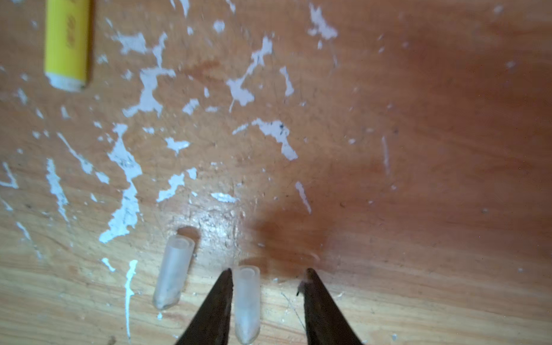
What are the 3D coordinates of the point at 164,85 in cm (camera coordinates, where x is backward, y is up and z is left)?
(-11.2, 4.7, 6.4)

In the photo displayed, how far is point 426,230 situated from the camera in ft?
0.40

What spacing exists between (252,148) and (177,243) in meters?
0.07

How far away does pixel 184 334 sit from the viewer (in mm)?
61

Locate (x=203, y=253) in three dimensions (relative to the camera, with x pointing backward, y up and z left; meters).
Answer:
(-0.124, -0.047, 0.045)

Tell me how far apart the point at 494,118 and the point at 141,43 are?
7.86 inches

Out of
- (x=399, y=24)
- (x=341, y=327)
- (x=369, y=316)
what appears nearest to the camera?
(x=341, y=327)

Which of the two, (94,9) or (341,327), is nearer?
(341,327)

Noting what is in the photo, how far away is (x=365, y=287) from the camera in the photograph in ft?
0.41

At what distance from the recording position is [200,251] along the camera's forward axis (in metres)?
0.12

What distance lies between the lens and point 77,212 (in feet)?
0.40

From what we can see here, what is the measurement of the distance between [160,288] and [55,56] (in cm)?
13.0

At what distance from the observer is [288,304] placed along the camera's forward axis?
127mm

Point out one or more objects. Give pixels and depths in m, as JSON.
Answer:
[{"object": "loose pen cap", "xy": [246, 301], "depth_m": 0.117}]

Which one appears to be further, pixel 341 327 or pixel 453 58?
pixel 453 58

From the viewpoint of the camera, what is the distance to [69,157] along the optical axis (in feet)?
0.39

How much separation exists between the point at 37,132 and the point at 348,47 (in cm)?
19.0

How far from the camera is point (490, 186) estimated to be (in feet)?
0.38
